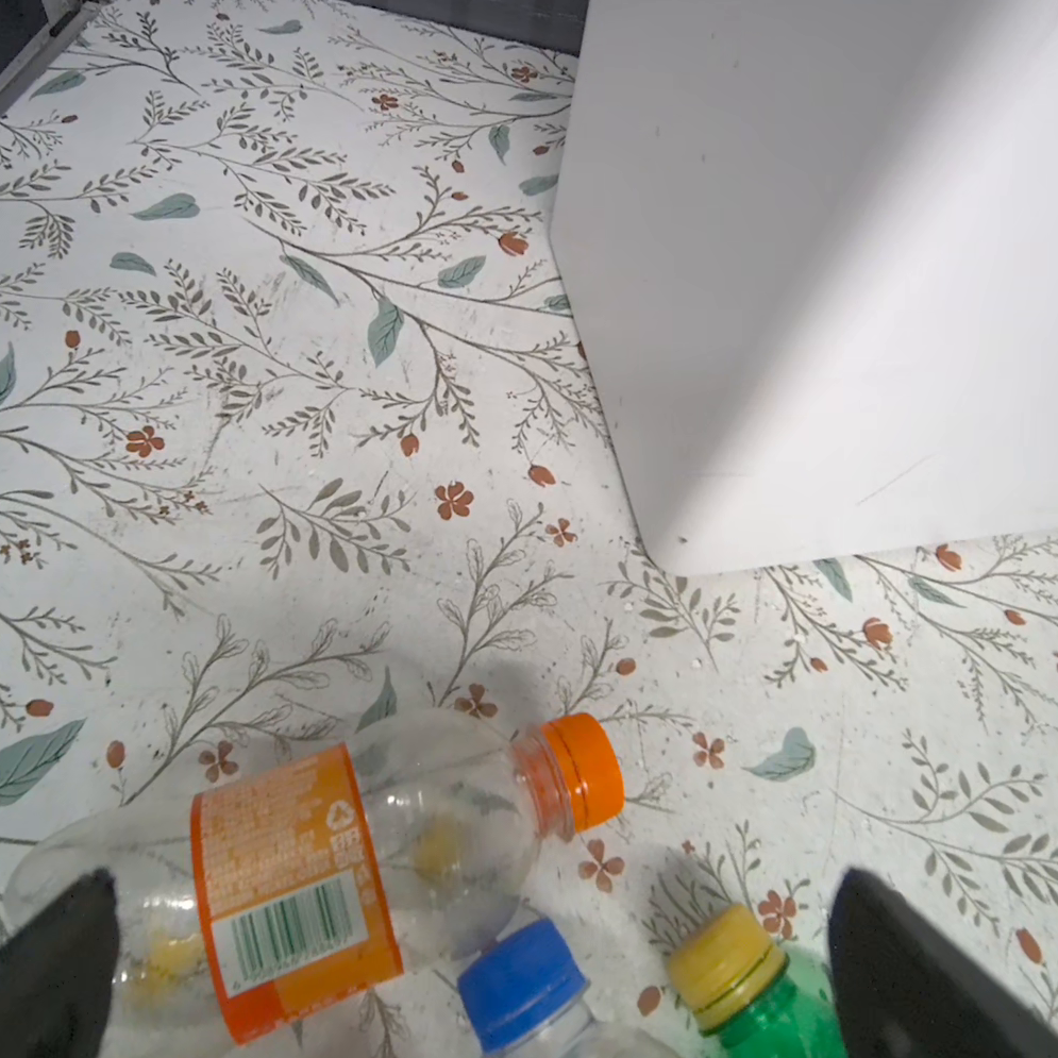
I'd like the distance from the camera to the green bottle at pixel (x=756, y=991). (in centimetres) 19.6 centimetres from the camera.
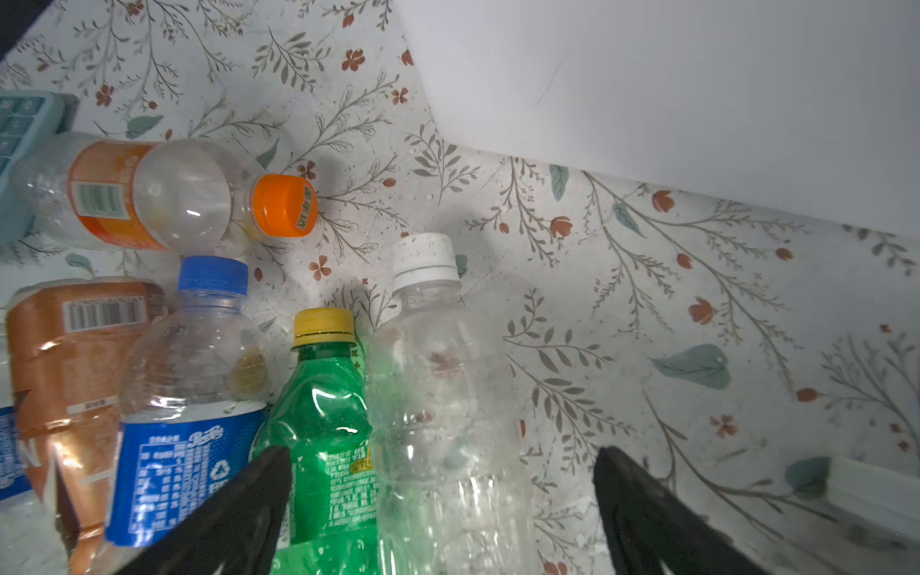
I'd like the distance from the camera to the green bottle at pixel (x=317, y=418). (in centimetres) 15.2 centimetres from the camera.
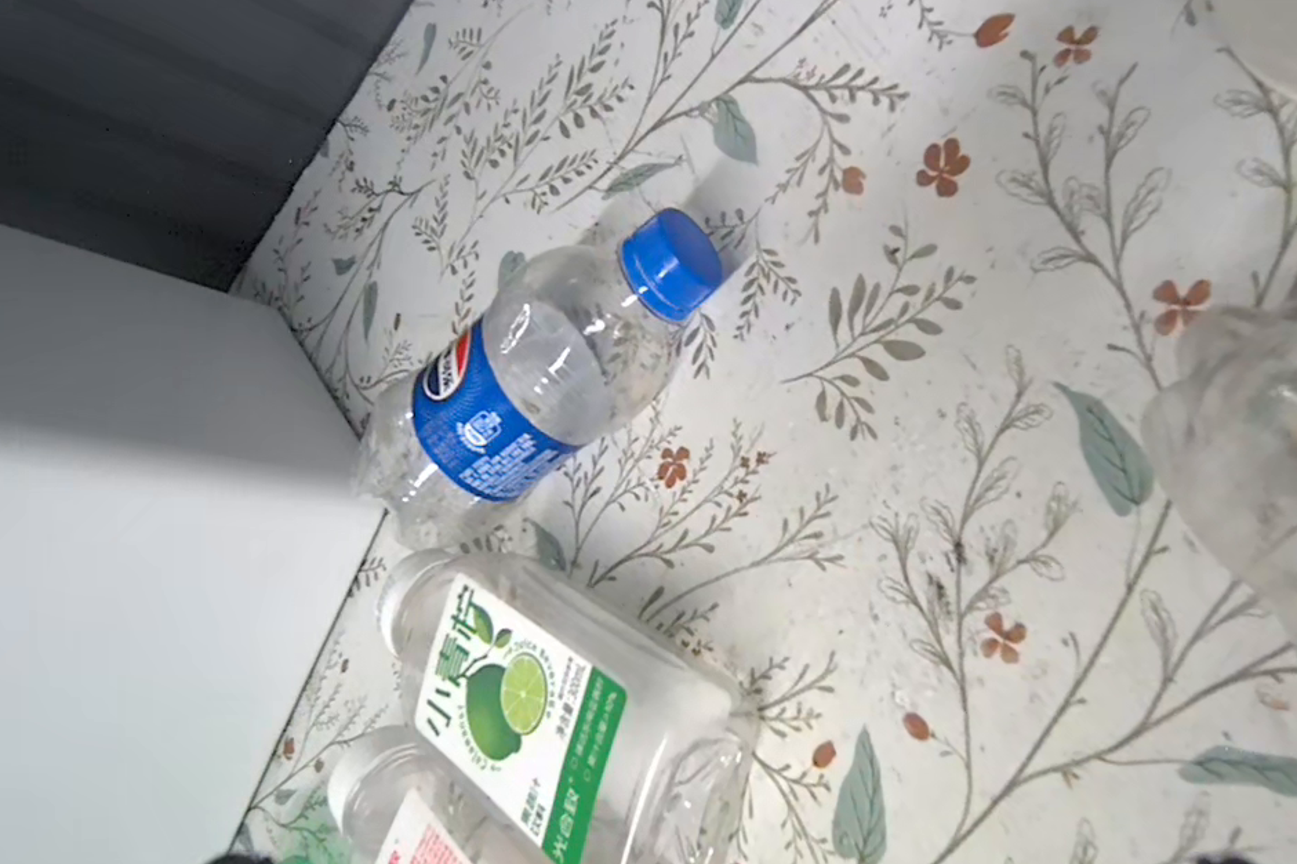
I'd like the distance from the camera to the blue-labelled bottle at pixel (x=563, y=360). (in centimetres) 29.4 centimetres from the camera.
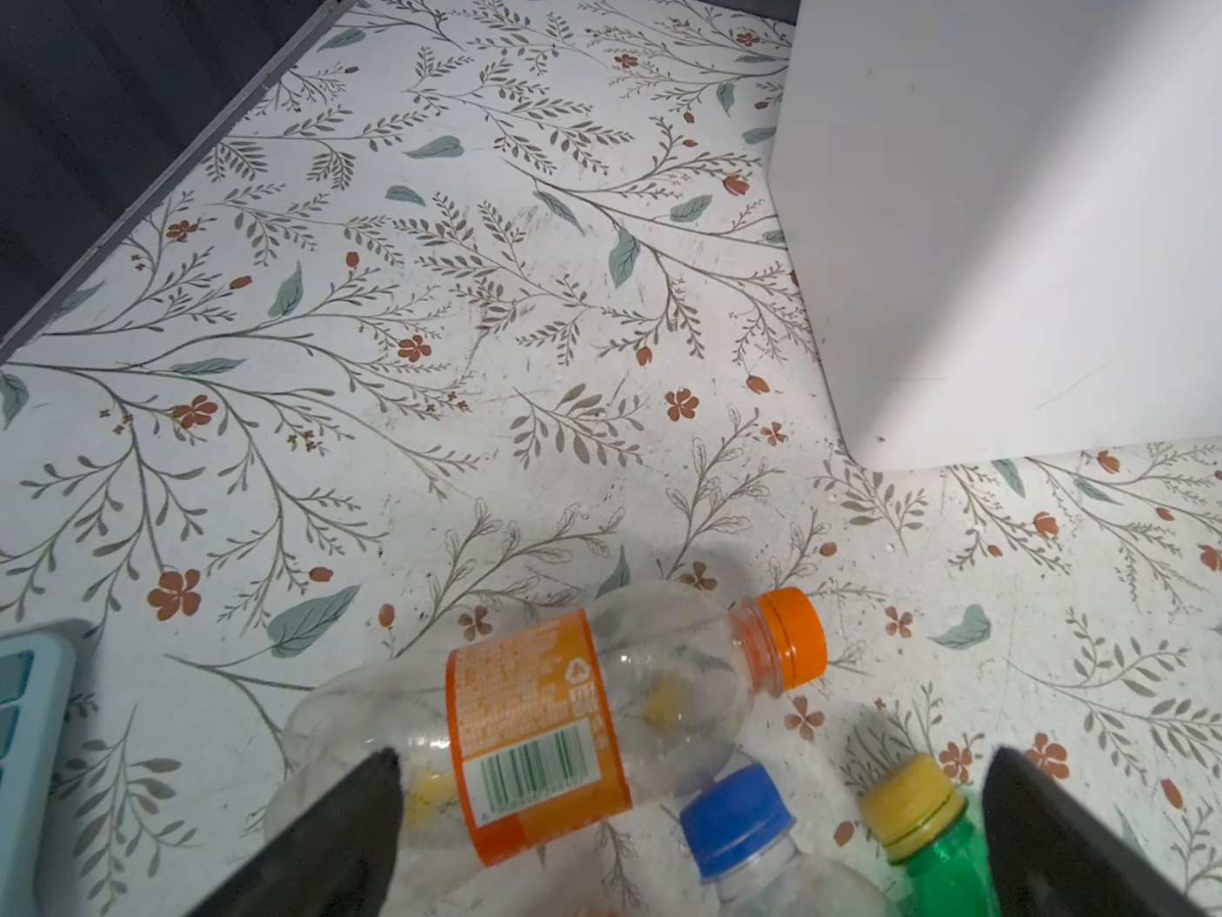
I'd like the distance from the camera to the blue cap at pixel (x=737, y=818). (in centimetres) 16.6 centimetres from the camera.
